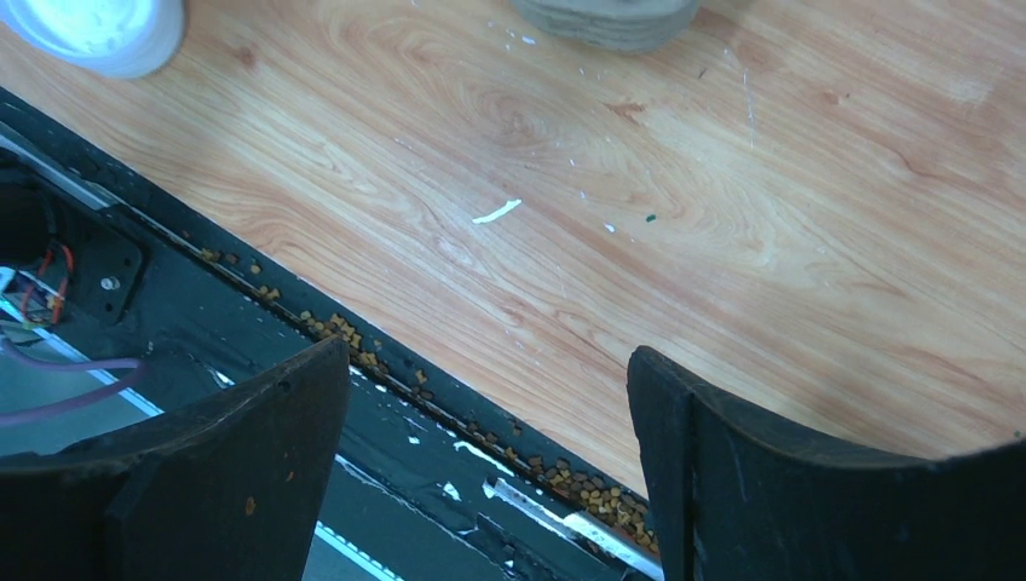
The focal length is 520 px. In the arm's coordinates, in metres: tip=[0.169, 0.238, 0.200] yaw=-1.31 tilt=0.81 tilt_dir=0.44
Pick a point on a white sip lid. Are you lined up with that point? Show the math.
White sip lid: pixel (115, 36)
Where the gripper would land if lowered vertically: (557, 291)
Error right in the image ≈ -0.278 m
Error up in the image ≈ 0.166 m
Image right, in the arm's axes = (cos(yaw), sin(yaw)) = (cos(-1.31), sin(-1.31)) = (0.258, -0.966)
Image up, in the arm's axes = (-sin(yaw), cos(yaw)) = (0.966, 0.258)
Move = error right * image right + error up * image up = -0.278 * (0.258, -0.966) + 0.166 * (0.966, 0.258) = (0.089, 0.311) m
New position = tip + move = (0.169, 0.238) + (0.089, 0.311) = (0.258, 0.549) m
Distance to move = sqrt(0.089^2 + 0.311^2) = 0.323 m
Lined up (within 0.02 m)? 0.323 >= 0.02, so no
